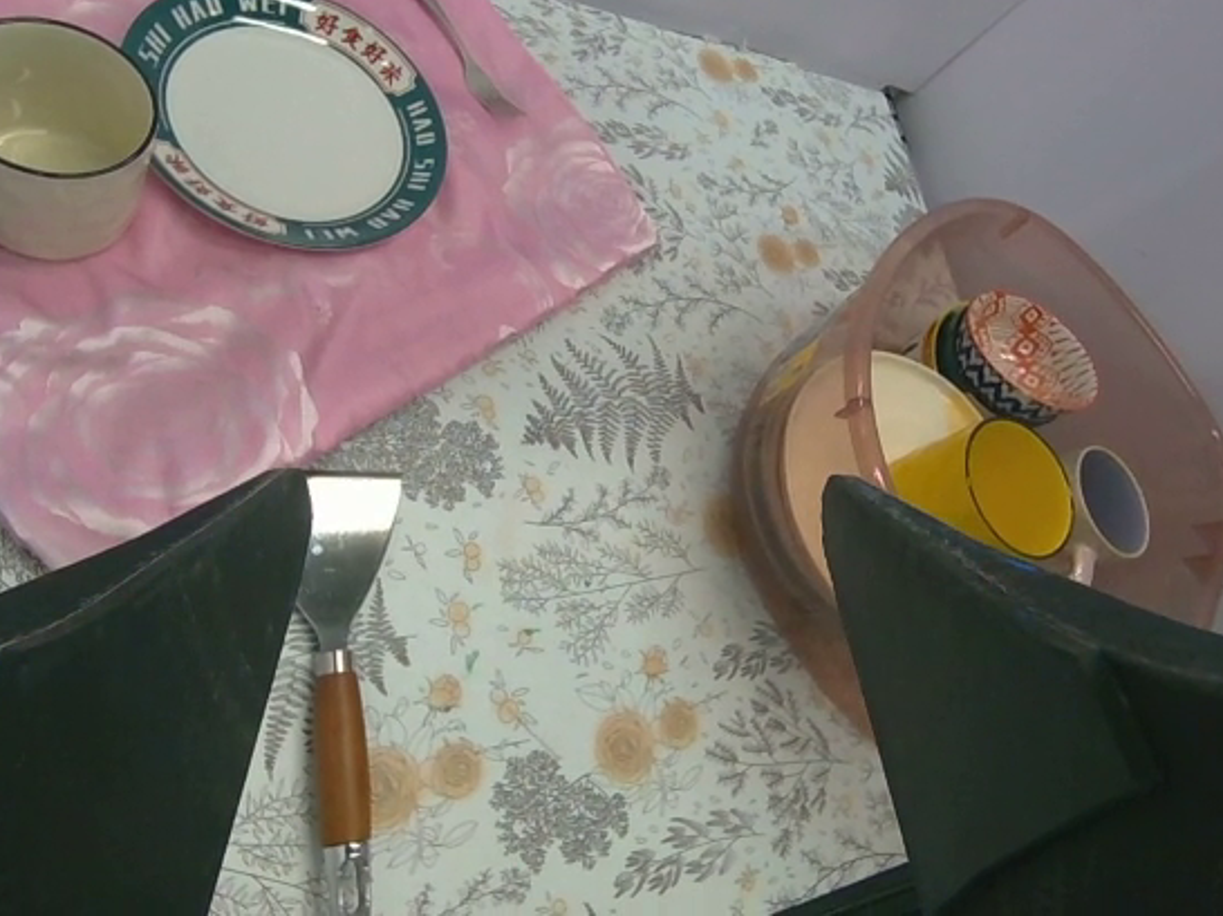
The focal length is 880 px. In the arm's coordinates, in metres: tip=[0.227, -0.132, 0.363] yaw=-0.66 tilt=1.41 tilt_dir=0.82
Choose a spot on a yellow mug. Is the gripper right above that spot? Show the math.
Yellow mug: at (988, 480)
Spot straight below the gripper: (193, 723)
Offset right in the picture ≈ 0.387 m
Offset up in the picture ≈ 0.147 m
Picture right, in the arm's axes = (cos(yaw), sin(yaw)) = (cos(-0.66), sin(-0.66)) = (0.790, -0.613)
Picture up, in the arm's axes = (-sin(yaw), cos(yaw)) = (0.613, 0.790)
Move = offset right × picture right + offset up × picture up = 0.387 × (0.790, -0.613) + 0.147 × (0.613, 0.790) = (0.396, -0.121) m
New position = tip + move = (0.227, -0.132) + (0.396, -0.121) = (0.623, -0.253) m
Distance to move = √(0.396² + (-0.121)²) = 0.414 m
Lined up (within 0.02 m)? 0.414 ≥ 0.02, so no
